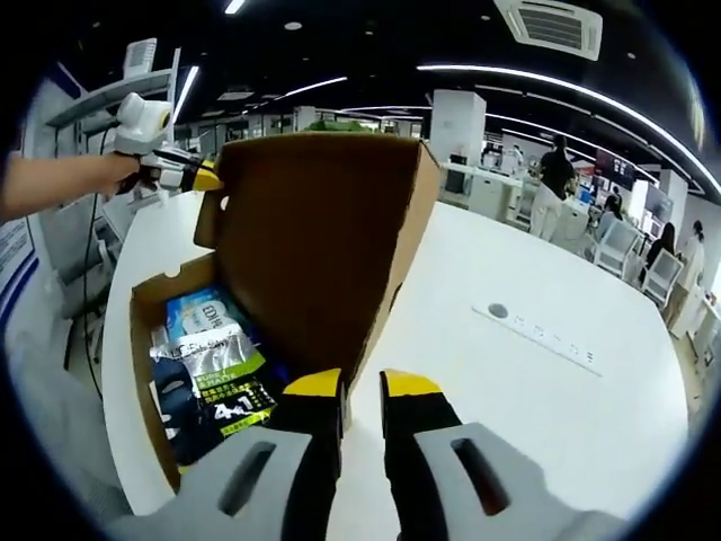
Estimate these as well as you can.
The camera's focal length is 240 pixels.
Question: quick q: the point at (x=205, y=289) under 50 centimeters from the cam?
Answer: Yep

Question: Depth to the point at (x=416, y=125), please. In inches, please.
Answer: Its depth is about 205.8 inches.

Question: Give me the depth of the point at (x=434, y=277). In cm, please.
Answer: Its depth is about 44.8 centimeters.

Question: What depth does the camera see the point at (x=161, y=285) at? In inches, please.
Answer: 10.0 inches from the camera.

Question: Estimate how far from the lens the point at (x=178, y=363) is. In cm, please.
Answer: About 16.7 centimeters.

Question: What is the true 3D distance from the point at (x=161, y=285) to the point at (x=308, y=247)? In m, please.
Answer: About 0.255 meters, straight-line.

